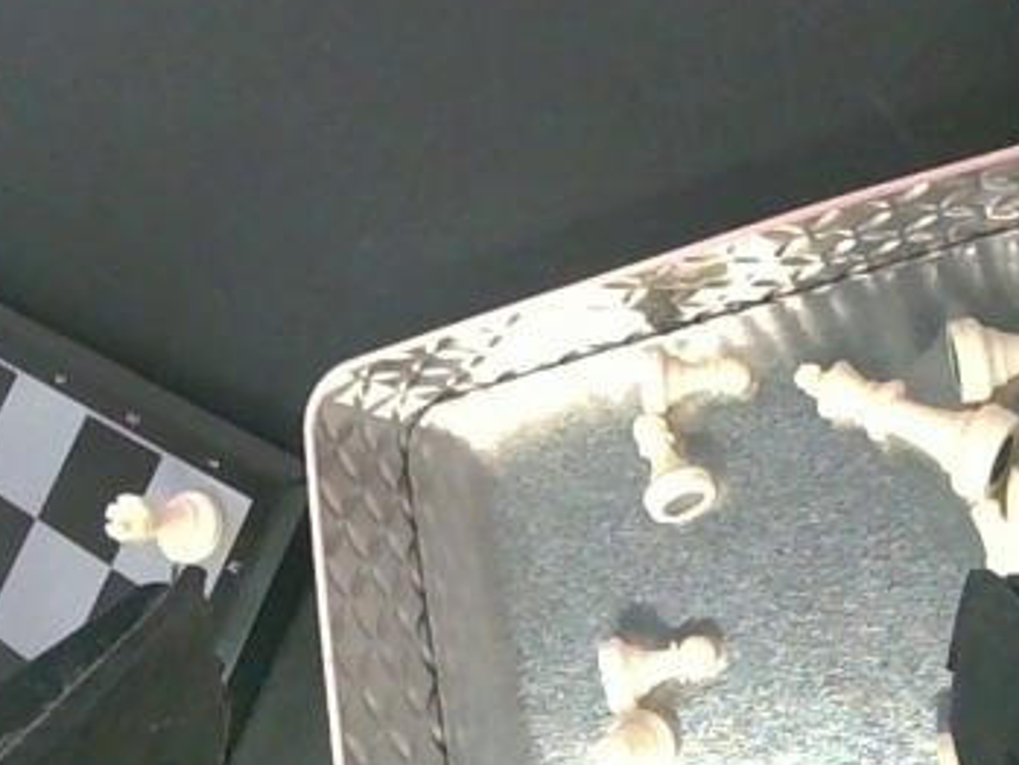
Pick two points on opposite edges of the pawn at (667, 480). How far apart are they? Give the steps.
Physical span ≈ 2.2 cm
Edge pixels: (634, 440), (698, 516)
Span in the image = √((698 − 634)² + (516 − 440)²) = 99 px
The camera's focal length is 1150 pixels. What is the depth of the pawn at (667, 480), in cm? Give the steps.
Depth = focal length × physical span ÷ span in the image = 1150 × 2.2 ÷ 99 = 25.6 cm
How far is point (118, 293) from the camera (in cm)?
34.9
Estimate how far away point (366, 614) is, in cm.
25.0
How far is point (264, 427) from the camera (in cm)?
31.3
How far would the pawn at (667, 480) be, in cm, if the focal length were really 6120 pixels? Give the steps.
Depth = focal length × physical span ÷ span in the image = 6120 × 2.2 ÷ 99 = 136.0 cm
